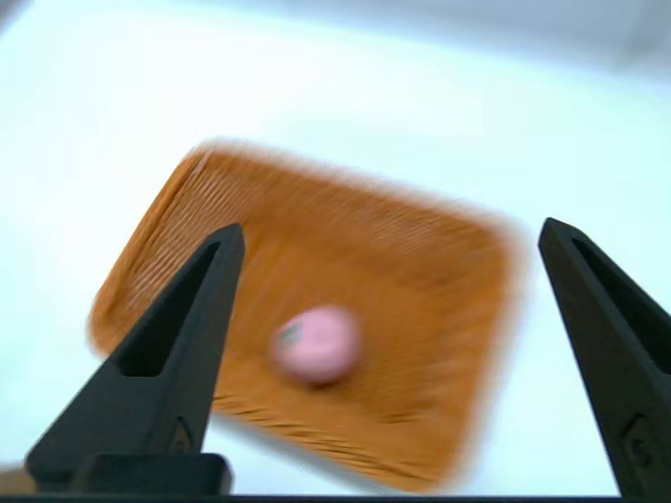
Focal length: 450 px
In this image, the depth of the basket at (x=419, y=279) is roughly 38 cm.
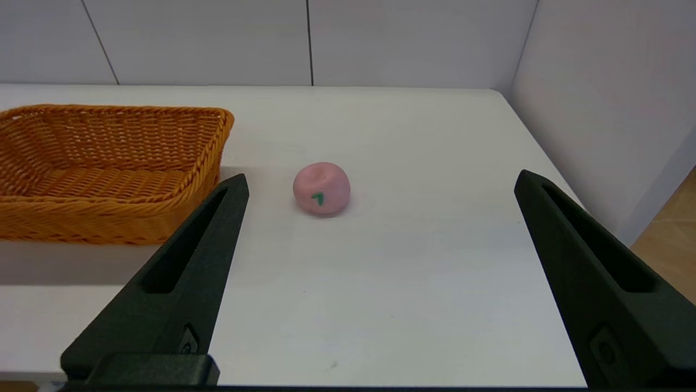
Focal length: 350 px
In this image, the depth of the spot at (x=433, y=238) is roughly 34 cm.
